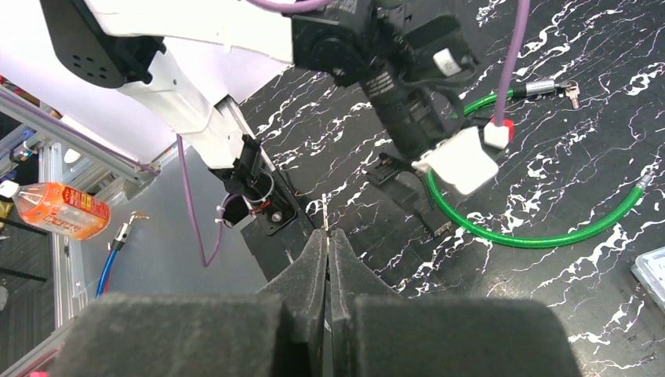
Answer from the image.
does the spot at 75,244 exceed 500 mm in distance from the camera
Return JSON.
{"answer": true}
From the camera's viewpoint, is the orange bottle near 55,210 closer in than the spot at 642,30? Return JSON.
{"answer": false}
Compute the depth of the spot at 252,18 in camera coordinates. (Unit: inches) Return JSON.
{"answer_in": 11.2}
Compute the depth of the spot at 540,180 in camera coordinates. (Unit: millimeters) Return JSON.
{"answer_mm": 492}
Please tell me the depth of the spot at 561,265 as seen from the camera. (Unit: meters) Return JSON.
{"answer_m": 0.436}
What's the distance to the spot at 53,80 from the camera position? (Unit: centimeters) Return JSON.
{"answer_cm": 64.6}
